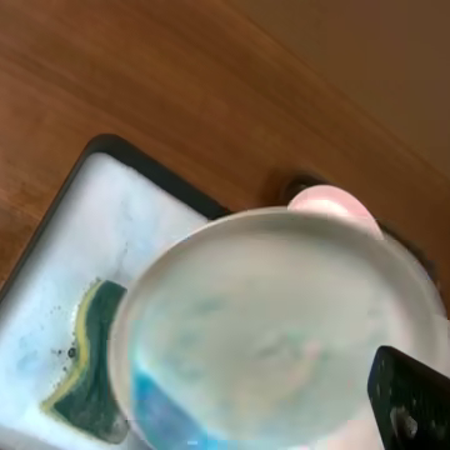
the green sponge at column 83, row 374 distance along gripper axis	17.8 centimeters
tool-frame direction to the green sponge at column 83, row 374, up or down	Down
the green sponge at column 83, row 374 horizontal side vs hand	Left
